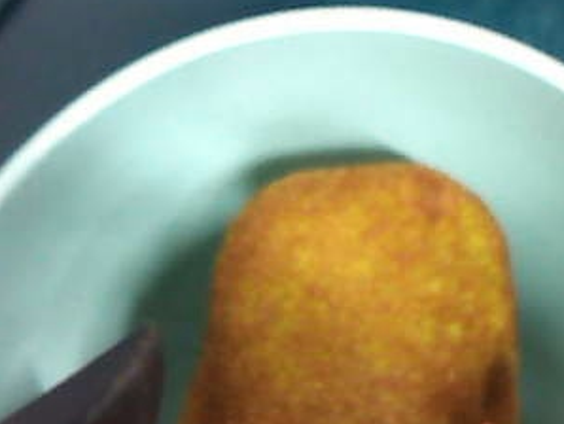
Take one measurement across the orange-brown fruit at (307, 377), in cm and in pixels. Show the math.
Real size ≈ 5.3 cm
Edges: (192, 377), (517, 377)
Apparent size = 517 − 192 = 325 px
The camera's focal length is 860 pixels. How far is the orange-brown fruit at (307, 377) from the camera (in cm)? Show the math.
Depth = focal length × real size / apparent size = 860 × 5.3 / 325 = 14.0 cm
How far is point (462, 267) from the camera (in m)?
0.137
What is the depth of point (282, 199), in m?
0.142
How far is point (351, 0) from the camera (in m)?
0.193
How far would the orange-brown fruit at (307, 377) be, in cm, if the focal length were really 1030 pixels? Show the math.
Depth = focal length × real size / apparent size = 1030 × 5.3 / 325 = 16.8 cm
